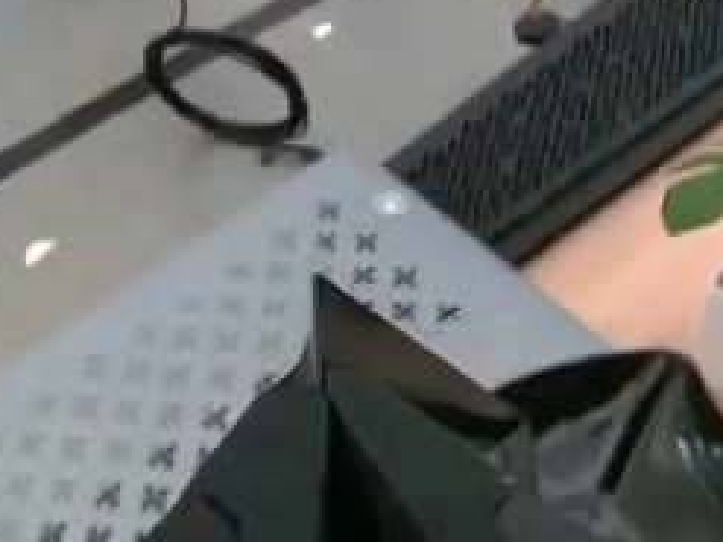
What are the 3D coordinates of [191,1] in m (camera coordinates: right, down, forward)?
(-0.362, -0.568, 1.952)

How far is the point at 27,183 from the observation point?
1.654 m

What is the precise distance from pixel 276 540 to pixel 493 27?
1.867 m

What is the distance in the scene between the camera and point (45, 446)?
23.1 centimetres

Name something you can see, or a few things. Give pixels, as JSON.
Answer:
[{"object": "plates", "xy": [654, 467]}]

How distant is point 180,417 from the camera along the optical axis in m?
0.237

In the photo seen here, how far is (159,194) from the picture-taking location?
1.624 metres

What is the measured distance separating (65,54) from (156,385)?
5.848 feet

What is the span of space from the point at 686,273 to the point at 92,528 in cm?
32.0

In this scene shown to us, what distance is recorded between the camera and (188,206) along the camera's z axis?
1.607 meters

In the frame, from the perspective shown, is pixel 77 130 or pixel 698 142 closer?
pixel 698 142

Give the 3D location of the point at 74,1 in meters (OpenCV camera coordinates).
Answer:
(-0.624, -0.585, 1.971)

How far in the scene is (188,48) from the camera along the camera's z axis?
166.6 centimetres

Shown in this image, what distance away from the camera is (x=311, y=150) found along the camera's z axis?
1.670 m

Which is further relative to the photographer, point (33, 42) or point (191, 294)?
point (33, 42)

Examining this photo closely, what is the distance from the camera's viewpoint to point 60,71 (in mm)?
1831
